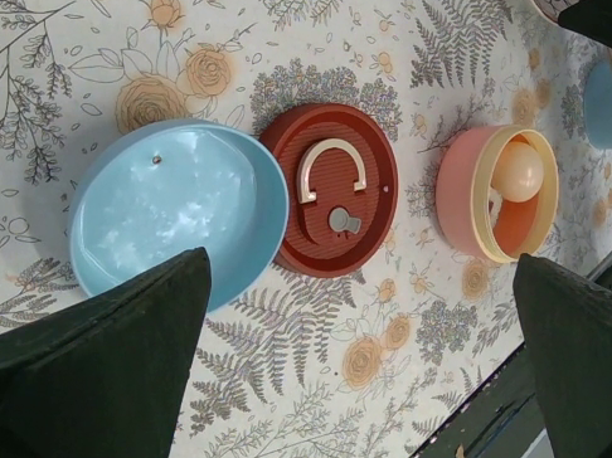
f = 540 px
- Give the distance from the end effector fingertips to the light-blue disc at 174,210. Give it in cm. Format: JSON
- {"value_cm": 17}
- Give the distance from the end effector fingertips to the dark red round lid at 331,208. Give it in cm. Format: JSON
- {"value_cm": 21}
